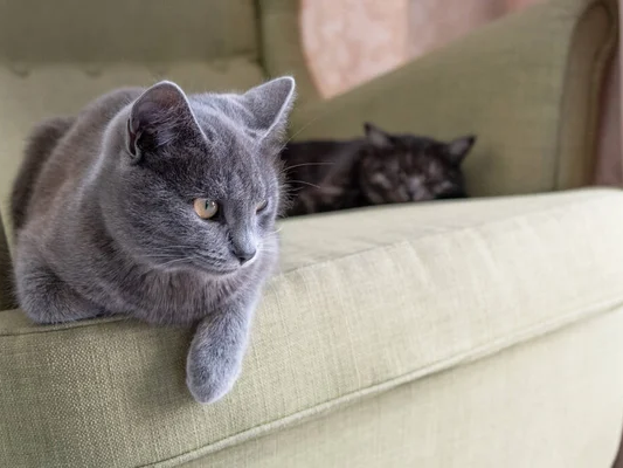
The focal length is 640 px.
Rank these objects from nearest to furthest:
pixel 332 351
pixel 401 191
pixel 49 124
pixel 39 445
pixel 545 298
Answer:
pixel 39 445
pixel 332 351
pixel 545 298
pixel 49 124
pixel 401 191

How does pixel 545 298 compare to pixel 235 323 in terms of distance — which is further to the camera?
pixel 545 298

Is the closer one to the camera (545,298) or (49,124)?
(545,298)

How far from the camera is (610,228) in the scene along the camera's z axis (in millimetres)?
962

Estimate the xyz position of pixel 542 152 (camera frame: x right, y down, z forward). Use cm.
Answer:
(45, -16, 124)

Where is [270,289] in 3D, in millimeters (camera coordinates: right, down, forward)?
(-46, 63, 729)

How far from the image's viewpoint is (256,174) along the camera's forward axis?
66 cm

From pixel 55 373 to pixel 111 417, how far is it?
0.07 metres

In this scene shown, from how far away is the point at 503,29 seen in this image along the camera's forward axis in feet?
4.35

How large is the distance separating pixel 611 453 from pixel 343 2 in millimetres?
1445

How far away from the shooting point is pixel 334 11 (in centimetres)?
195

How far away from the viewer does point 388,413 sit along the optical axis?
0.79 m

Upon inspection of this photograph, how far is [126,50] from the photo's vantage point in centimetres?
169

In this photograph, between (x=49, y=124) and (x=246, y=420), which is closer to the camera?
(x=246, y=420)

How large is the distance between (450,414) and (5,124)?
124 cm

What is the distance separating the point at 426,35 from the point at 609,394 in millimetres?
1317

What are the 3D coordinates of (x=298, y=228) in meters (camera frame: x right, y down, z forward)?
(-0.02, -0.01, 1.03)

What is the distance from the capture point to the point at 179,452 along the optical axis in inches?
24.5

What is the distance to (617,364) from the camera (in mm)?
1004

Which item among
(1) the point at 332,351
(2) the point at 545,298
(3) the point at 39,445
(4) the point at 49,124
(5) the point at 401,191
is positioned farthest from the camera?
(5) the point at 401,191

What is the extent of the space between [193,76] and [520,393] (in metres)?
1.25

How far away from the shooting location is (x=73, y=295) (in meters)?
0.67

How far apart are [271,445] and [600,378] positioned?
0.57 meters
